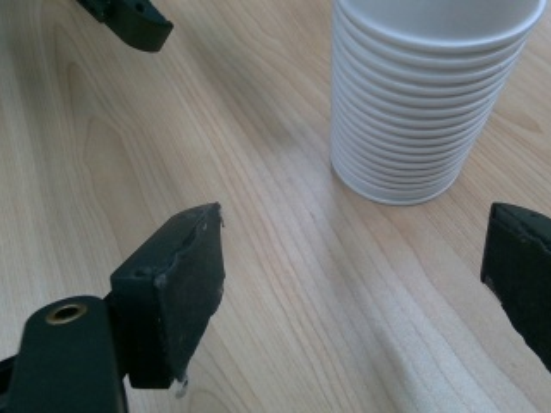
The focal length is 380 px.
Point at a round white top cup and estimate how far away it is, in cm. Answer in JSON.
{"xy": [467, 26], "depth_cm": 10.9}
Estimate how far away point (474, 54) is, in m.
0.12
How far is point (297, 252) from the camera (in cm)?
18.1
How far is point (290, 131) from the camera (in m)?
0.22
